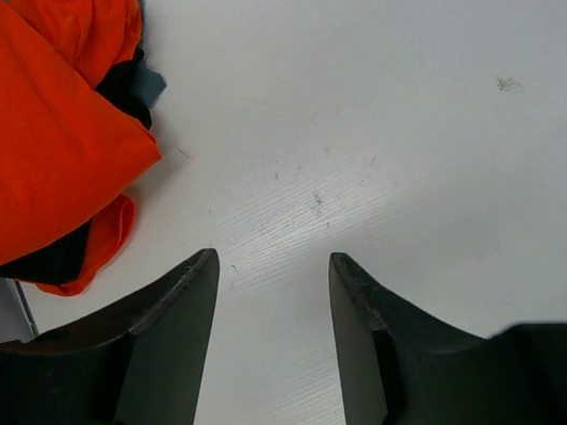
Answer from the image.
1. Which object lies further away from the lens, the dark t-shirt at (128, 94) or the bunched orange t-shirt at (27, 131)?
The dark t-shirt is farther.
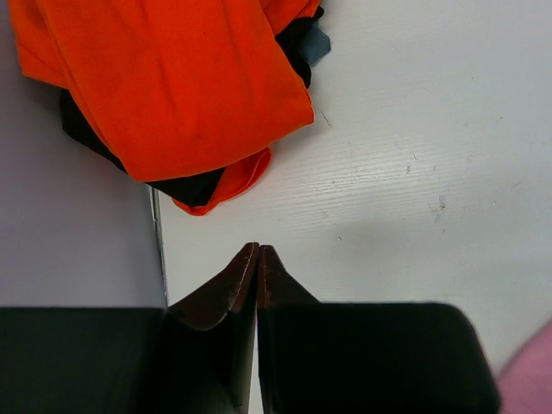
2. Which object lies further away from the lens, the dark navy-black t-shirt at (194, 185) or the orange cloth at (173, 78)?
The dark navy-black t-shirt is farther.
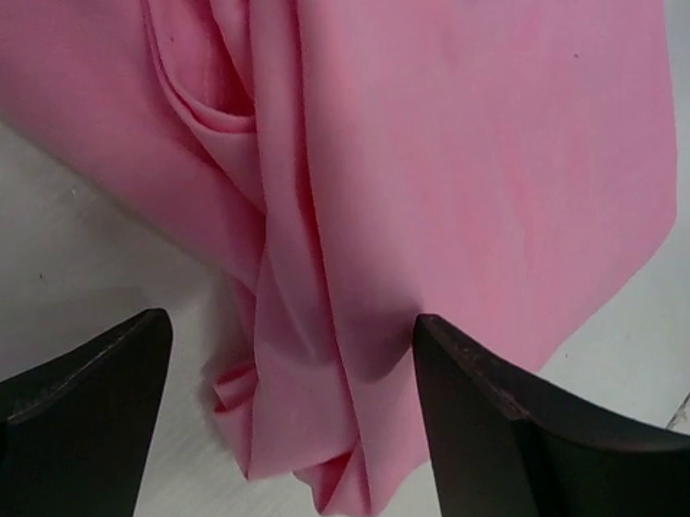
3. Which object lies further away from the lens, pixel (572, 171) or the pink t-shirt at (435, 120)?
Pixel (572, 171) is farther.
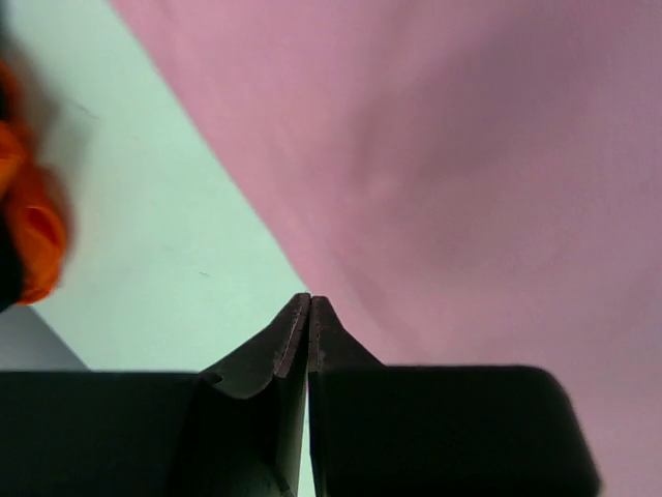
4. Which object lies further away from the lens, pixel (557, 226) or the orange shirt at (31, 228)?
The orange shirt at (31, 228) is farther.
